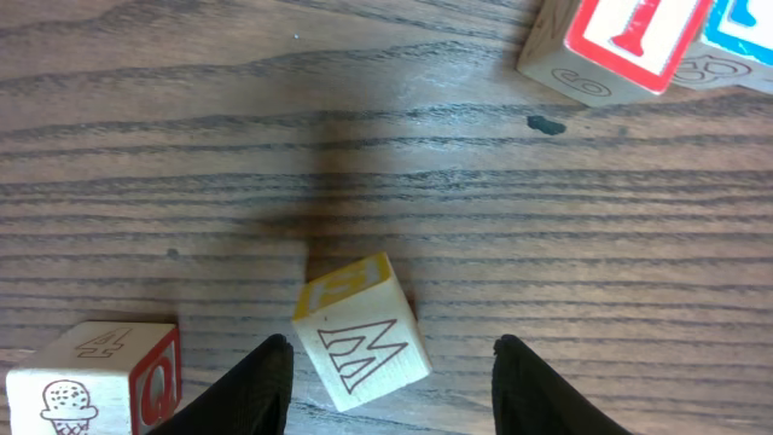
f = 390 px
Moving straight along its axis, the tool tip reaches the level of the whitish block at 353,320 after 1.0 cm.
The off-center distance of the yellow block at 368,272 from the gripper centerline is 0.5 cm left.
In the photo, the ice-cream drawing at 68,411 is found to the left of the gripper.
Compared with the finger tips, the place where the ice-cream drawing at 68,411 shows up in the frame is lower.
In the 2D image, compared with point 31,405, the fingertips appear higher.
